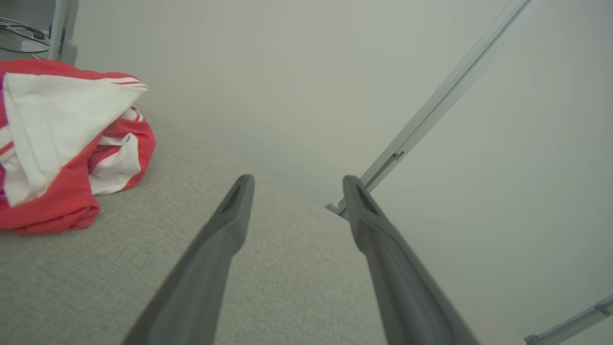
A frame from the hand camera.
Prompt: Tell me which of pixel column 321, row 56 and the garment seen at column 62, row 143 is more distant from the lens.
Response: Pixel column 321, row 56

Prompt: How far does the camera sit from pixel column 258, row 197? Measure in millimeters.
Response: 371 millimeters

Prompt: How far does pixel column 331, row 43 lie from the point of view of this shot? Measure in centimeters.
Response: 59.9 centimeters

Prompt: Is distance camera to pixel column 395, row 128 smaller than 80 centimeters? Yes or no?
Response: Yes

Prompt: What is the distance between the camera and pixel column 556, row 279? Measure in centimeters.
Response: 81.3 centimeters

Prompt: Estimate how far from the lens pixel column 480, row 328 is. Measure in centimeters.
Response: 42.7 centimeters

